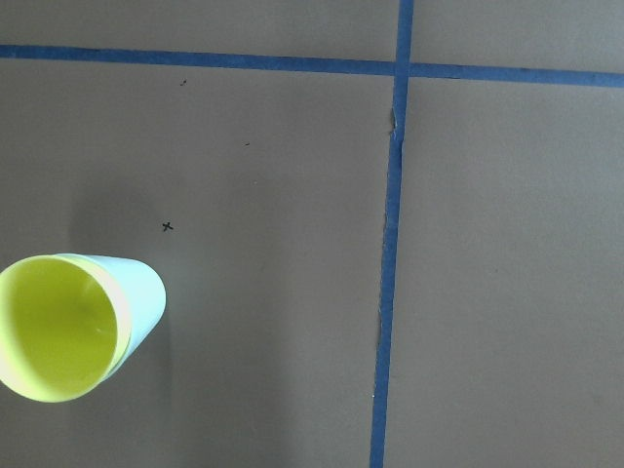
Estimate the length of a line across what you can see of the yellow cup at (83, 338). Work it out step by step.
Physical span ≈ 7.6 cm
Endpoints: (83, 254), (83, 395)
Apparent span = 395 - 254 = 141 px
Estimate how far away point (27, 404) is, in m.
0.341
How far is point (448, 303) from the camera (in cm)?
33.3
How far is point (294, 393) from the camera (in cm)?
33.7
